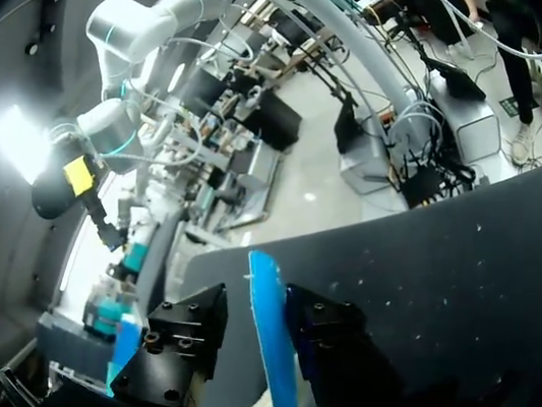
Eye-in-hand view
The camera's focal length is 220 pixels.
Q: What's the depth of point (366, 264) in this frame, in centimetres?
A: Looks like 19.4 centimetres.
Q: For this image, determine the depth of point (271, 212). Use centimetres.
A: About 187.1 centimetres from the camera.
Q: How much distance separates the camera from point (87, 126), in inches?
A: About 11.4 inches.
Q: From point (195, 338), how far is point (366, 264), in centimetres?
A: About 17.8 centimetres.
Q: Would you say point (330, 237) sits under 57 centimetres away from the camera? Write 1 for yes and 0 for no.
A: 1
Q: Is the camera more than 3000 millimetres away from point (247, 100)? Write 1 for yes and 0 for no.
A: 0
